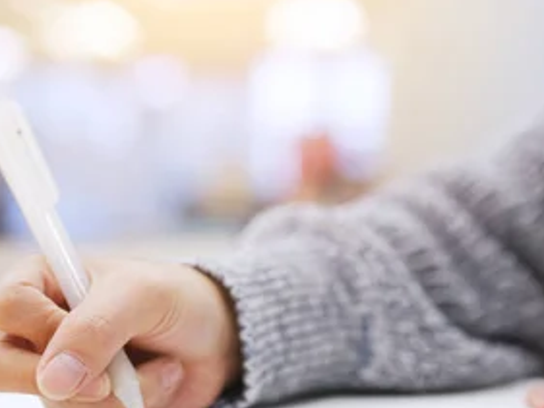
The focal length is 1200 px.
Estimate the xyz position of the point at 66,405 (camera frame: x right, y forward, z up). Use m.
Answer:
(-0.08, 0.45, -0.07)

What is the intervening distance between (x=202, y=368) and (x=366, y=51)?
295 cm

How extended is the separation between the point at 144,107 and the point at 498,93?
216cm

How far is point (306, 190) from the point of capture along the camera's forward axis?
3.02 meters

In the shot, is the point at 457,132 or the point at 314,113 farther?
the point at 314,113

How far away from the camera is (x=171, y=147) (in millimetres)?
4158

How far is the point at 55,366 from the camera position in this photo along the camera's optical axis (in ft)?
1.35

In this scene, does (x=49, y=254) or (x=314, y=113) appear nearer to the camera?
(x=49, y=254)

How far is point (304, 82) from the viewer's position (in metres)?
3.98

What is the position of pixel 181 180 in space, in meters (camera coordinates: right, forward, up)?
(-0.31, 4.07, 0.08)

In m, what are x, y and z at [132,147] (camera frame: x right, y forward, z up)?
(-0.47, 4.08, 0.19)

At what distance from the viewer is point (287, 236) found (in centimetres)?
63

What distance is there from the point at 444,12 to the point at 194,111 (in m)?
1.95

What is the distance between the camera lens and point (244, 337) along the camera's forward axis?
0.51 metres

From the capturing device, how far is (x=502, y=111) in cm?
221

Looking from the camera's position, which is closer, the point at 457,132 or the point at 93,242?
the point at 457,132

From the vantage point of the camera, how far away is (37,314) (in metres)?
0.44

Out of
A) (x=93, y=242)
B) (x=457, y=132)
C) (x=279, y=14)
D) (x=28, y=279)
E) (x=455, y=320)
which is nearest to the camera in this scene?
(x=28, y=279)

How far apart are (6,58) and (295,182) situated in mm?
1494

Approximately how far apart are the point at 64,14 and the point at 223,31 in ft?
2.15

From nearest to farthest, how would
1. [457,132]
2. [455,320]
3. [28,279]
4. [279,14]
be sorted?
[28,279] < [455,320] < [457,132] < [279,14]

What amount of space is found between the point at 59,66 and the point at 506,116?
2.30 meters

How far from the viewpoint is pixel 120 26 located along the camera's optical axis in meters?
3.92
